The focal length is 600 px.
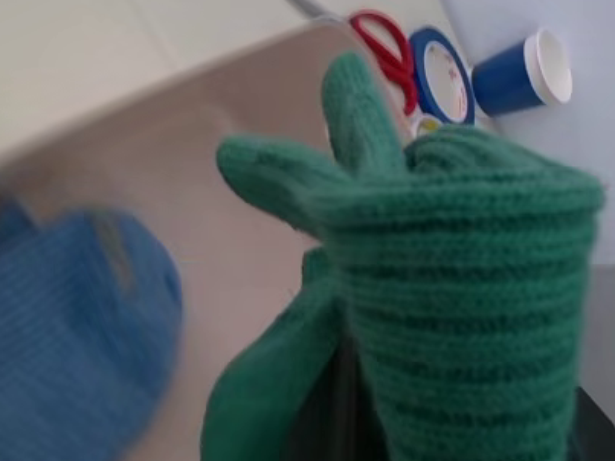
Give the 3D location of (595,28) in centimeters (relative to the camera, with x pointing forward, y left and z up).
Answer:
(57.5, -29.1, 20.5)

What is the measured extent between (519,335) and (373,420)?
24 mm

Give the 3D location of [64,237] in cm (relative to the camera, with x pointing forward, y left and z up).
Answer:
(24.2, 9.3, -0.3)

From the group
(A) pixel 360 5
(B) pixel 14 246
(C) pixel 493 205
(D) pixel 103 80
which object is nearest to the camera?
(C) pixel 493 205

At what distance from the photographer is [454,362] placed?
0.053m

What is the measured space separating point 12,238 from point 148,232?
58 millimetres

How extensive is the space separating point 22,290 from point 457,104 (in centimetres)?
47.7

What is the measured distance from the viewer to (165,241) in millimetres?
287

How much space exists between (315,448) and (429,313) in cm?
2.3

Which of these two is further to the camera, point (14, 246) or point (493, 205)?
point (14, 246)

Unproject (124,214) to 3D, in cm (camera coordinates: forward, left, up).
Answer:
(27.1, 7.9, 0.7)

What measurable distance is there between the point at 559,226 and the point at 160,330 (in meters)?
0.233

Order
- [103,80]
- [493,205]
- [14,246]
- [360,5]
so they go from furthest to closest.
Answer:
[360,5]
[103,80]
[14,246]
[493,205]

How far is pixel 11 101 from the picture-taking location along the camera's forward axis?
0.262m

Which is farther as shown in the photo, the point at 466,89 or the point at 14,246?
the point at 466,89

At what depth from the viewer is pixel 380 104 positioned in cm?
9.8

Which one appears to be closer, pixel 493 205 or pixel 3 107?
pixel 493 205

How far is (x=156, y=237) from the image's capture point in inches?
11.13

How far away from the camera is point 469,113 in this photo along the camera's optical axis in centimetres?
60.3

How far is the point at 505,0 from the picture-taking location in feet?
1.998

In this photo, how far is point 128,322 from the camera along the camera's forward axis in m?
0.252

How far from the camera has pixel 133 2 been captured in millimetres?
325
